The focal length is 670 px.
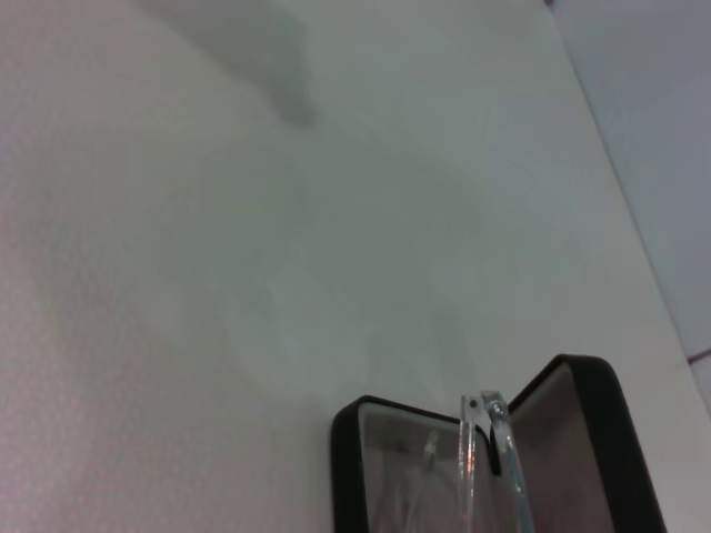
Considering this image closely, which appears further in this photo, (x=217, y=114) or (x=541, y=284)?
(x=541, y=284)

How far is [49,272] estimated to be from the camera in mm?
207

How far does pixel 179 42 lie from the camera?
290 mm

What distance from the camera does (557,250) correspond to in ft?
1.420

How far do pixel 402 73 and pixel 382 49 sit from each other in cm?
1.9

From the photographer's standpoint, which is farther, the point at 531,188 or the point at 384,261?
the point at 531,188

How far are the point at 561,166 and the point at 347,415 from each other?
323 millimetres

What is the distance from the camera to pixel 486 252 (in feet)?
1.226

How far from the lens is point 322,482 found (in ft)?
0.778

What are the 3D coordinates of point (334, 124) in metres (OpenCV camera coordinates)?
(-0.014, -0.072, 0.336)

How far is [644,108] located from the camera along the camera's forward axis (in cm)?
52.3

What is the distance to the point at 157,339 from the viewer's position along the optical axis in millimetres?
220

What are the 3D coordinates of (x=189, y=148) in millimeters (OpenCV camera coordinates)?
(-68, -47, 265)

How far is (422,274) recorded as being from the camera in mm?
326

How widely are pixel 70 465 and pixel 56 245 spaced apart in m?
0.068

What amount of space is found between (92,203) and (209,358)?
0.065 meters

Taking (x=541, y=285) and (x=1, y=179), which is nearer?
(x=1, y=179)

